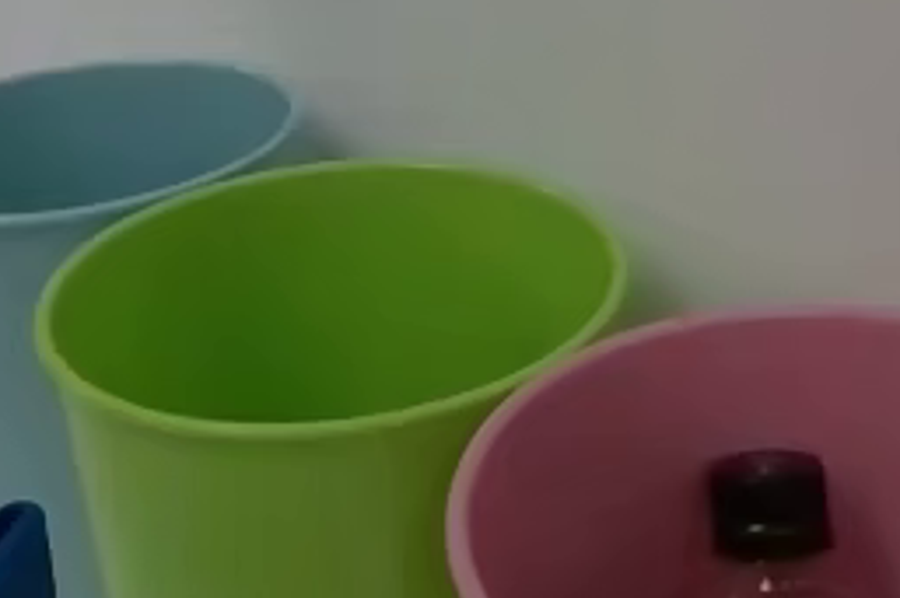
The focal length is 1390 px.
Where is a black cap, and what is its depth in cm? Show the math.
Position in the image: (754, 505)
Opposite edges: (711, 512), (826, 498)
Size in the image = √((826 - 711)² + (512 - 498)²) = 116 px
Physical size ≈ 2.9 cm
Depth = focal length × physical size / size in the image = 1390 × 2.9 / 116 = 34.8 cm
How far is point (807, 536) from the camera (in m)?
0.34
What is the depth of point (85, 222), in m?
0.43
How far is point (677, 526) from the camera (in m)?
0.37
